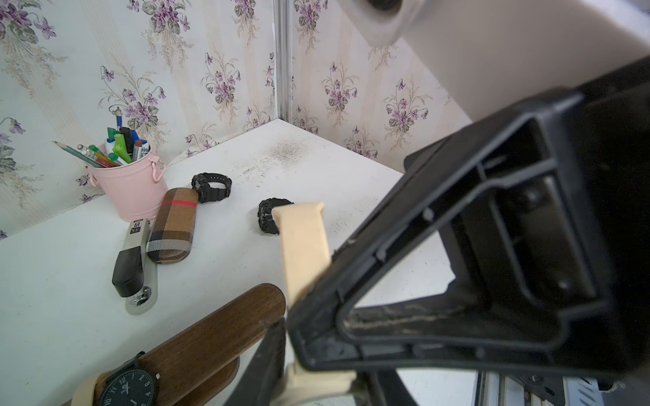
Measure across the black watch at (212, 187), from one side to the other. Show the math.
Actual size ≈ 6.1 cm
Edge pixels: (210, 173), (214, 201)
Size in pixels = √((214 - 210)² + (201 - 173)²) = 28 px
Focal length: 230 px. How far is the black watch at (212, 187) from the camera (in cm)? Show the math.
Distance = focal length × actual size / size in pixels = 230 × 6.1 / 28 = 50.1 cm
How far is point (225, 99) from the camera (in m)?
0.67
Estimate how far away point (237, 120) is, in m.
0.72
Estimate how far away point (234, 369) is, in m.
0.27
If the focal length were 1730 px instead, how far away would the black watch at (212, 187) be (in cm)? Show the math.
Distance = focal length × actual size / size in pixels = 1730 × 6.1 / 28 = 376.9 cm
